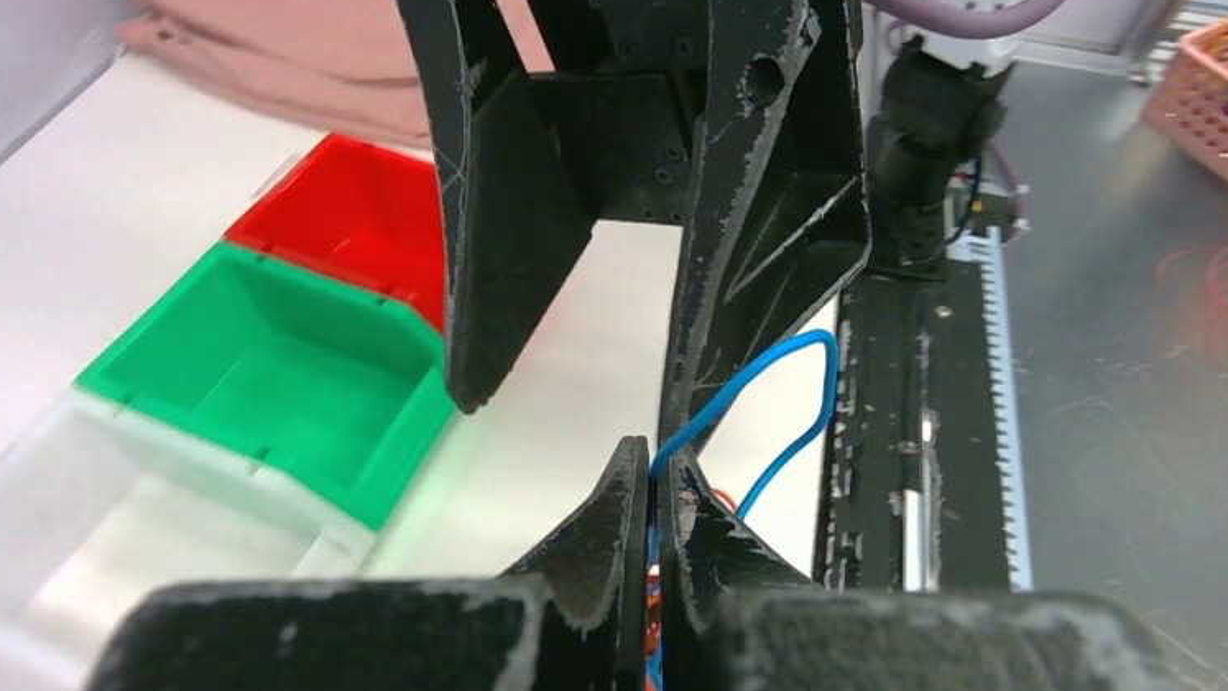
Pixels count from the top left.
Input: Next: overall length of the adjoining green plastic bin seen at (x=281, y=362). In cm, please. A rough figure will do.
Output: 18 cm.
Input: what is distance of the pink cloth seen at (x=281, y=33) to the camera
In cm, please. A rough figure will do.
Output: 66 cm.
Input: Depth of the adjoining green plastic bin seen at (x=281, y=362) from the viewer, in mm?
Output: 494 mm.
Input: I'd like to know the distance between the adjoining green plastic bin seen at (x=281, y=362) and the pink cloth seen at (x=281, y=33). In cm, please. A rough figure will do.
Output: 36 cm.
